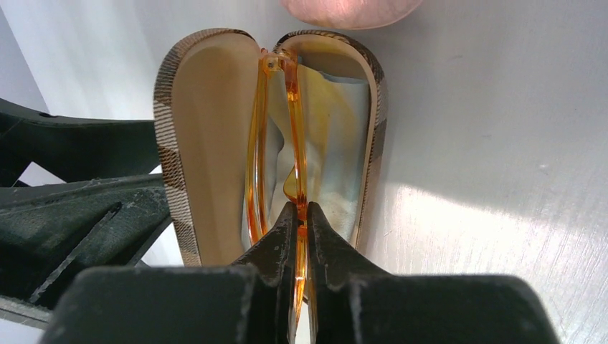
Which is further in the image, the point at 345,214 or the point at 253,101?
the point at 345,214

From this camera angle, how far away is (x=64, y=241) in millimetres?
131

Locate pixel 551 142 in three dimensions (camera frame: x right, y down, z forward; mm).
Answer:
(82, -10, 102)

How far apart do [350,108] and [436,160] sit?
0.139ft

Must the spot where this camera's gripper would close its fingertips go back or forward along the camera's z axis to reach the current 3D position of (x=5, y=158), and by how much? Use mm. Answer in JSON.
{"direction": "forward", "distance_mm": 19}

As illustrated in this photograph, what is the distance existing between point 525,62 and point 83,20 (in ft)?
1.167

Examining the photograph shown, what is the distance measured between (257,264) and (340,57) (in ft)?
0.290

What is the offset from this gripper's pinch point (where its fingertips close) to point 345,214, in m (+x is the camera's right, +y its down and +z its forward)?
(0.021, 0.004, 0.006)

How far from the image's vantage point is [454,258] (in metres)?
0.142

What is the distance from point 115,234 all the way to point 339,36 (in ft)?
0.428

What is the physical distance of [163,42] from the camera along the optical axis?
219mm

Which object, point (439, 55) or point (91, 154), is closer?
point (439, 55)

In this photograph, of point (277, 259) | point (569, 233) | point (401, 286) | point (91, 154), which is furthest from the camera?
point (91, 154)

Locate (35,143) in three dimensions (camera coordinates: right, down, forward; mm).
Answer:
(-157, -17, 177)

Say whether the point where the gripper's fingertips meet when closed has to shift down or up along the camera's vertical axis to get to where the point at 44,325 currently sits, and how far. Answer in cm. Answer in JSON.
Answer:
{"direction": "down", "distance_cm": 4.7}

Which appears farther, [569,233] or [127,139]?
[127,139]

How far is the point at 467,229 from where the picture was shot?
132 mm

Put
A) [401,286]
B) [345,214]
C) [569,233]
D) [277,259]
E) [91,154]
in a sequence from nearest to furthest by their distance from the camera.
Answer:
[401,286]
[277,259]
[569,233]
[345,214]
[91,154]

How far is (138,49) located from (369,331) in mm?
283

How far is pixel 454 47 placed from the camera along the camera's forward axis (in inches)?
4.26

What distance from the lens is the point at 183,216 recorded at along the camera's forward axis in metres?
0.121

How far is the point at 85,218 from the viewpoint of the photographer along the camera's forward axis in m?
0.130

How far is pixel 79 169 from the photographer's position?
0.628 ft

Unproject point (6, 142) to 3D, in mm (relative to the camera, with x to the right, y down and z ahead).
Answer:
(-170, -17, 172)

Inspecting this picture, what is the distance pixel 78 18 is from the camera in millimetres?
294

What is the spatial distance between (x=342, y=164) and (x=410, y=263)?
0.065m

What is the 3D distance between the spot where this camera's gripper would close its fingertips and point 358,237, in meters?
0.038
